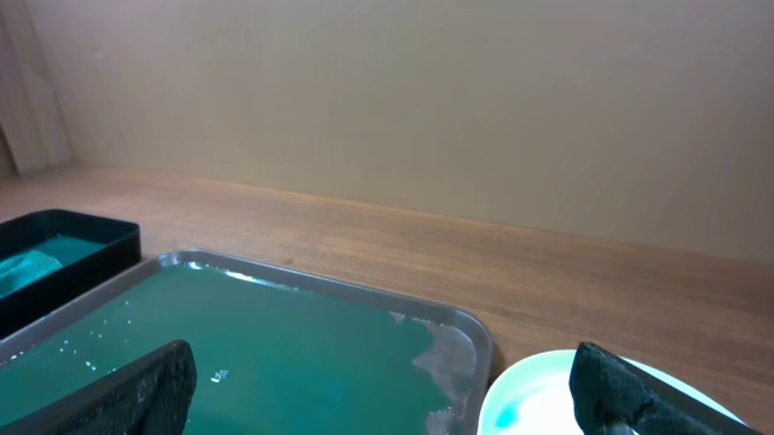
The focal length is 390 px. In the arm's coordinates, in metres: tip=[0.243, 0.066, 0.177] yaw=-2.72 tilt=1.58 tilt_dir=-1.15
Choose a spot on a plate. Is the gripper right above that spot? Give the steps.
Plate: at (527, 400)
Where the gripper would land: below the image
Gap right in the image ≈ 0.111 m
Gap up in the image ≈ 0.140 m
Image right, in the arm's axes = (cos(yaw), sin(yaw)) = (cos(-2.72), sin(-2.72)) = (-0.912, -0.409)
Image up, in the arm's axes = (-sin(yaw), cos(yaw)) = (0.409, -0.912)
Move = gap right × image right + gap up × image up = 0.111 × (-0.912, -0.409) + 0.140 × (0.409, -0.912) = (-0.044, -0.173) m
Goal = tip + move = (0.243, 0.066) + (-0.044, -0.173) = (0.199, -0.107) m
Length of the move = √((-0.044)² + (-0.173)²) = 0.179 m
Lined up (within 0.02 m)? 0.179 ≥ 0.02, so no
